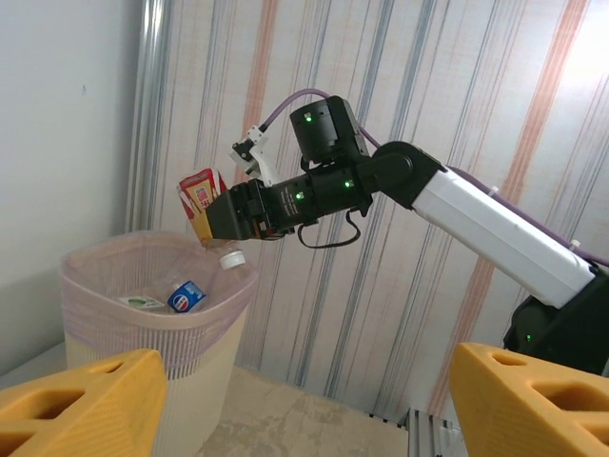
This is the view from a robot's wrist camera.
Question: If something struck the bin at 197,342 on its right as seen in the photo, would the bin at 197,342 move toward the edge or the middle of the frame?
Answer: the edge

Question: With pixel x increasing to the right, is the bin at 197,342's x-coordinate minus the image centre's x positive or negative?
Answer: negative

